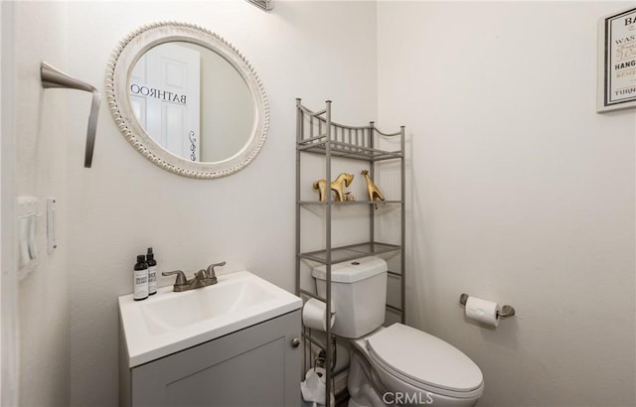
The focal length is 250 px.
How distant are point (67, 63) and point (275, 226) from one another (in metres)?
0.92

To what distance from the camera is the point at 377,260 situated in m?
1.41

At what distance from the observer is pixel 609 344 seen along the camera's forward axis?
0.98 meters

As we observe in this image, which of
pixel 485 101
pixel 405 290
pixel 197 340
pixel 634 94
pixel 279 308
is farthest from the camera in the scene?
pixel 405 290

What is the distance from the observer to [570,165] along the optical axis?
3.45 feet

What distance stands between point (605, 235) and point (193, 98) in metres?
1.72

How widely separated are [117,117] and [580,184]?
1778 mm

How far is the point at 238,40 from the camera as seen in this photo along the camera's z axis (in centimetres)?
111

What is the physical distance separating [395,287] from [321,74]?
54.6 inches

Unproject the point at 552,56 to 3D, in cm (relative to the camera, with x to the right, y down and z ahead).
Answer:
(101, -64, 109)

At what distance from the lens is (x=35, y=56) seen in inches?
19.0

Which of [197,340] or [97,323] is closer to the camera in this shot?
[197,340]

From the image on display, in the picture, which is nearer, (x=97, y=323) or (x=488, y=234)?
(x=97, y=323)

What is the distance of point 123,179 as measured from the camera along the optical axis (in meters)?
0.86

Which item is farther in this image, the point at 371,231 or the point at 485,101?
the point at 371,231

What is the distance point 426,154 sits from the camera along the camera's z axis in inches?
58.4

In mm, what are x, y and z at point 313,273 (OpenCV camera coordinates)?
(-24, 371, 1331)

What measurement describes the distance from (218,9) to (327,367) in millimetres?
1657

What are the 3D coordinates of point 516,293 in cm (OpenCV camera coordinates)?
(94, 43, 119)

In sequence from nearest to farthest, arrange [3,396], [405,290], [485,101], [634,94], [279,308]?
[3,396]
[279,308]
[634,94]
[485,101]
[405,290]

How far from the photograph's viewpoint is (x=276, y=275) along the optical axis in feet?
4.07

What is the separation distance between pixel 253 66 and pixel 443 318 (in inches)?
65.1

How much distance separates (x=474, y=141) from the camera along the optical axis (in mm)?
1304
